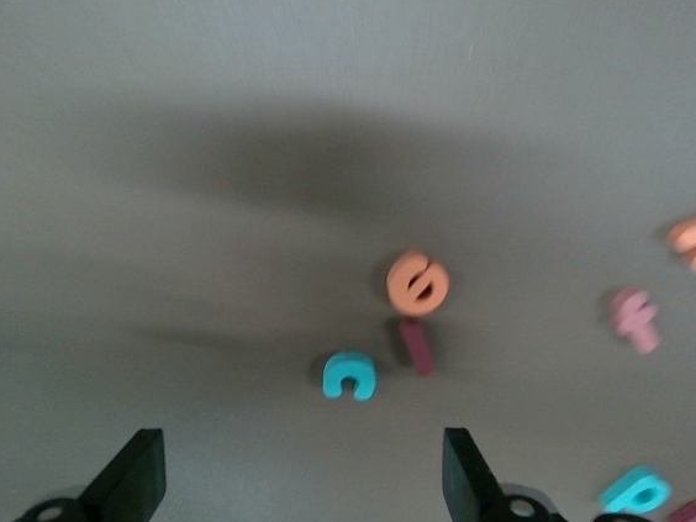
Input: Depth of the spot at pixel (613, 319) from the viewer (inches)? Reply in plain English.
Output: The z-distance from the camera to the spot at pixel (613, 319) is 8.9 inches.
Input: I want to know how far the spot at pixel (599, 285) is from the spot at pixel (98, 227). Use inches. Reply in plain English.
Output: The direct distance between the spot at pixel (599, 285) and the spot at pixel (98, 227) works out to 8.8 inches.
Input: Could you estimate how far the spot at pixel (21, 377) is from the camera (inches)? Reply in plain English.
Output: The distance between the lens and the spot at pixel (21, 377) is 8.6 inches.
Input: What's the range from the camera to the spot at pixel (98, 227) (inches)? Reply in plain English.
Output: The camera is separated from the spot at pixel (98, 227) by 7.7 inches.
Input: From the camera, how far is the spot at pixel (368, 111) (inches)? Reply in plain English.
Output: The depth at the spot at pixel (368, 111) is 7.3 inches.
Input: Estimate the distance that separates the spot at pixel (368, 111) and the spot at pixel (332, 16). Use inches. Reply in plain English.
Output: The distance of the spot at pixel (368, 111) from the spot at pixel (332, 16) is about 1.4 inches.
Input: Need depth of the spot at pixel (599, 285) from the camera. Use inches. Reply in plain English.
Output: Looking through the camera, the spot at pixel (599, 285) is about 8.7 inches away.
